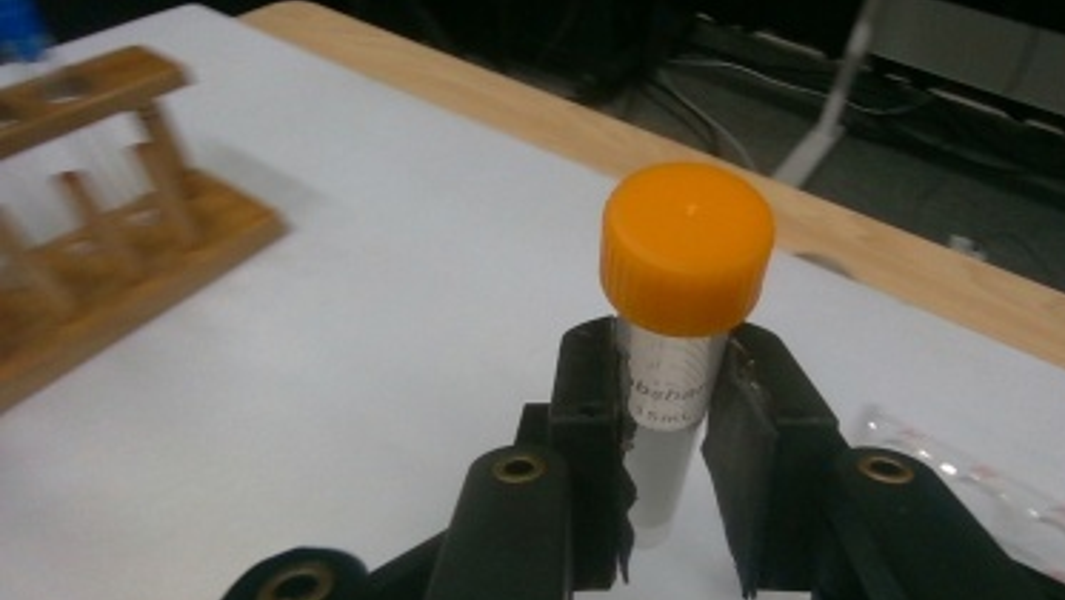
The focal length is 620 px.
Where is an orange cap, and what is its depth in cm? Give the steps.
Pixel: (686, 224)
Edge pixels: (686, 164), (686, 335)
Apparent size = 335 - 164 = 171 px
Real size: about 1.7 cm
Depth = focal length * real size / apparent size = 620 * 1.7 / 171 = 6.2 cm
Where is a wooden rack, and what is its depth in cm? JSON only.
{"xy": [89, 281], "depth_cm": 28.6}
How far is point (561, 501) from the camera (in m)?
0.065
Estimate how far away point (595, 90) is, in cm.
167.3
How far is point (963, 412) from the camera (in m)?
0.300
